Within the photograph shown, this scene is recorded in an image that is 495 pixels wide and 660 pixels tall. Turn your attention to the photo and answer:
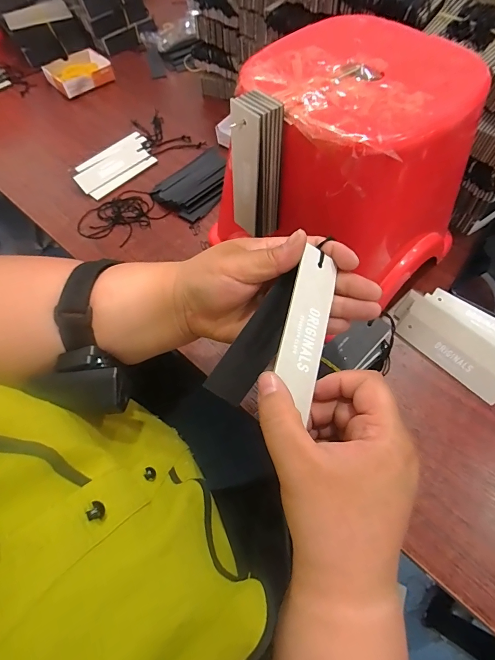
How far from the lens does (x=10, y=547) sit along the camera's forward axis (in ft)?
0.526

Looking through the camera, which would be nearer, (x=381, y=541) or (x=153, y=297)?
(x=381, y=541)

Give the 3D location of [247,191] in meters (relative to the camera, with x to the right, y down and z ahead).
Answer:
(0.000, -0.130, 0.324)

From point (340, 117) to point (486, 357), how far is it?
28.8cm

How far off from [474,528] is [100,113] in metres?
0.869

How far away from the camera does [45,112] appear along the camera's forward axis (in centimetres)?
70.4

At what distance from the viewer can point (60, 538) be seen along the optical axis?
174mm

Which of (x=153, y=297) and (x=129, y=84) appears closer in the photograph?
(x=153, y=297)

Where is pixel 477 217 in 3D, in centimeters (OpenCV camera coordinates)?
(30.5, -14.8, 45.3)

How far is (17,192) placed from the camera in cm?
58.6

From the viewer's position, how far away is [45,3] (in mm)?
750

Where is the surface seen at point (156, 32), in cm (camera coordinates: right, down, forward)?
(-20.8, -68.6, 79.8)

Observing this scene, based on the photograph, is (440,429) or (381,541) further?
(440,429)

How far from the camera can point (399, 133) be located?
0.866 ft

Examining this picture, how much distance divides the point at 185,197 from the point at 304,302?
0.376 meters

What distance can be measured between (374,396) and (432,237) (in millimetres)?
290

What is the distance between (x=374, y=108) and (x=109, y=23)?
0.779 m

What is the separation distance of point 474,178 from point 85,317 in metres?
0.463

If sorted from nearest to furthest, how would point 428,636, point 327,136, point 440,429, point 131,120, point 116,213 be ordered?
point 327,136
point 440,429
point 116,213
point 131,120
point 428,636

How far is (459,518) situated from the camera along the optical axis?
323 mm

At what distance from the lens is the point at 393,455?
17.8 cm

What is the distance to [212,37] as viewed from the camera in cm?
61.9

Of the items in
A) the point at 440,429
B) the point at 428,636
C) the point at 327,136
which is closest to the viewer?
the point at 327,136
